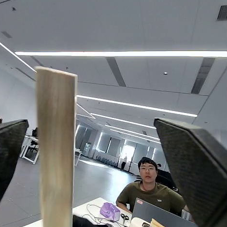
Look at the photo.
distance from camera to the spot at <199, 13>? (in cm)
153.9 centimeters.
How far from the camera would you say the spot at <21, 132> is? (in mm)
I'd estimate 86 millimeters.
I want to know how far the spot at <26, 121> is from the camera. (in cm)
9.5 centimeters, roughly.
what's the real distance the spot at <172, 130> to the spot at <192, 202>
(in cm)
About 3.2 centimeters apart.
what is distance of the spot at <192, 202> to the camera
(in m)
Around 0.062 meters.
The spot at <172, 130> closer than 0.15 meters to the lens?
yep
